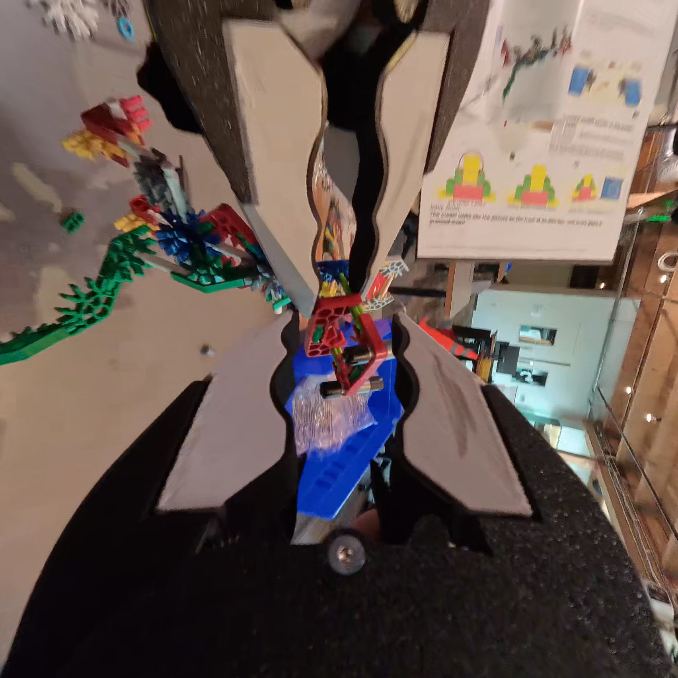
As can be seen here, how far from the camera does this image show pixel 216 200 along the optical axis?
0.319 m

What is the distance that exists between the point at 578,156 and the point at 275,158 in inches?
16.23

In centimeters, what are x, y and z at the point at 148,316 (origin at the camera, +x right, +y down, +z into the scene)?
(-15.9, -1.8, 27.6)

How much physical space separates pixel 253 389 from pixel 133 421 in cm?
24.5

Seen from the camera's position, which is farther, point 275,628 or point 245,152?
point 245,152

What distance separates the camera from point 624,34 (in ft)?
1.085

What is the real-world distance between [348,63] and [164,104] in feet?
0.202

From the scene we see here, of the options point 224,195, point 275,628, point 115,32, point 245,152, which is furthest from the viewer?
point 224,195

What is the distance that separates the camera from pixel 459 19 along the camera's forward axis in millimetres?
99

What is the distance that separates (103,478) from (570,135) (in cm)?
47.8

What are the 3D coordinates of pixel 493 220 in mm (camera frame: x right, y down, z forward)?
(169, -127, 348)

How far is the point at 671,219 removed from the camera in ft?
15.753

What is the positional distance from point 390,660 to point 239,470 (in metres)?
0.042

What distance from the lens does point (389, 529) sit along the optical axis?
893mm

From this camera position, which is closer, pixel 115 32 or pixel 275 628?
pixel 275 628

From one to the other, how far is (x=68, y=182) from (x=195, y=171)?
10.1cm

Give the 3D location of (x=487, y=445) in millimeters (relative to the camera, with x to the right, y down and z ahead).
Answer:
(35, 25, 73)

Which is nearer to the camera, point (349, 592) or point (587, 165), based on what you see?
point (349, 592)

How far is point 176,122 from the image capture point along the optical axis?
106mm

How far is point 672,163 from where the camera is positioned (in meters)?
4.352

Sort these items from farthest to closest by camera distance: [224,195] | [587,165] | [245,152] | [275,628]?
[587,165], [224,195], [245,152], [275,628]

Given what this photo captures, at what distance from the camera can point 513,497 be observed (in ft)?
0.203

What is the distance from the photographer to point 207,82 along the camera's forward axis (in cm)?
8.1
